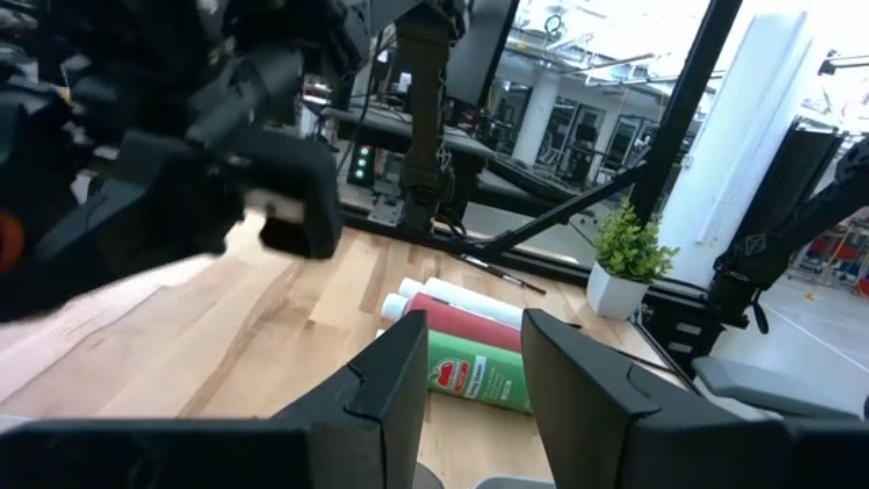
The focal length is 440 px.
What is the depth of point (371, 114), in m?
1.140
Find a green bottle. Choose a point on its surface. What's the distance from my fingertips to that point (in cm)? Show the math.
Where the fingertips would meet: at (479, 325), depth ≈ 11.0 cm
Green bottle: at (475, 371), depth ≈ 37.1 cm
Forward = object depth − fingertip depth = 37.1 − 11.0 = 26.1 cm
Right of the fingertips ≈ 2.2 cm
Down from the fingertips ≈ 8.4 cm
Straight-line distance = √(forward² + right² + down²) = √(26.1² + 2.2² + 8.4²) = 27.5 cm
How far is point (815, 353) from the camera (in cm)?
324.2
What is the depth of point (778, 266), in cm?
75.2
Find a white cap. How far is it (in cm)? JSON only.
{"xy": [394, 304], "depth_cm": 46.5}
